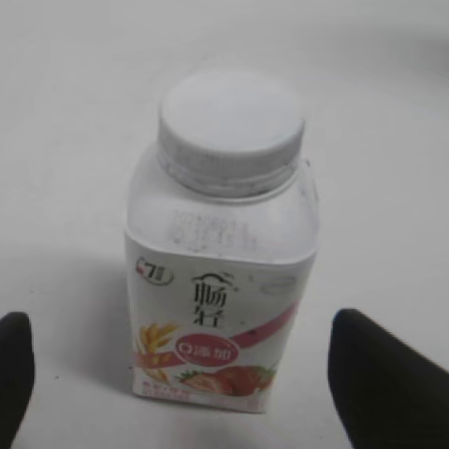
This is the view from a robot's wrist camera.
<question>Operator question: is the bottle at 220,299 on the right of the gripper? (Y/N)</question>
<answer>Y</answer>
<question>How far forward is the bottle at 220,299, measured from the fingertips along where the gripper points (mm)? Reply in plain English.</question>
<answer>About 11 millimetres, forward only.</answer>
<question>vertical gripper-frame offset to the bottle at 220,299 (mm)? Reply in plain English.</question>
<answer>7 millimetres up in the wrist view.</answer>
